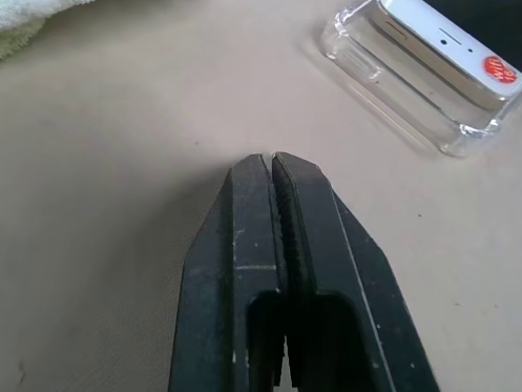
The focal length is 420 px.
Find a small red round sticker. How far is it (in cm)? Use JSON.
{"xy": [499, 71], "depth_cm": 12.4}
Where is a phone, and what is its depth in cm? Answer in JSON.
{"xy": [501, 25], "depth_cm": 13.6}
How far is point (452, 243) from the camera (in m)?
0.116
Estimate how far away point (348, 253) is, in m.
0.063
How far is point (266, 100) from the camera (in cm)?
12.9
